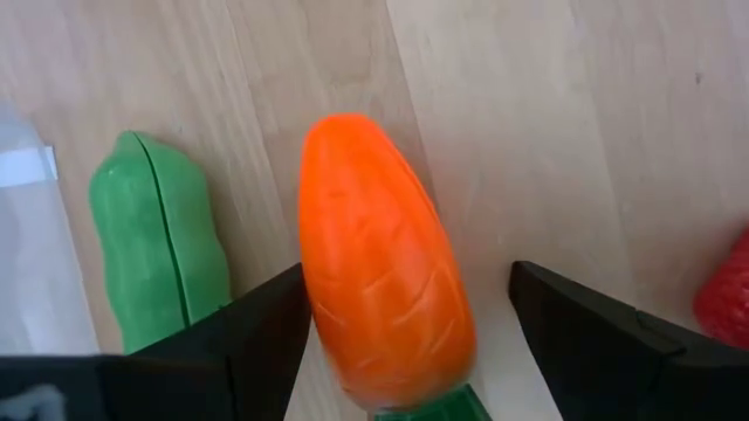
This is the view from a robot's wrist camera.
> How do I reposition the tool tip sideways and up or down so it's aimed at the green pod in millimeters?
Move 66 millimetres to the left and 15 millimetres up to align with the green pod.
> Is the red berry at a distance of less than 40 millimetres from the tips of the gripper fingers?
no
> Hey, is the orange carrot within 19 millimetres of your fingertips right now?
no
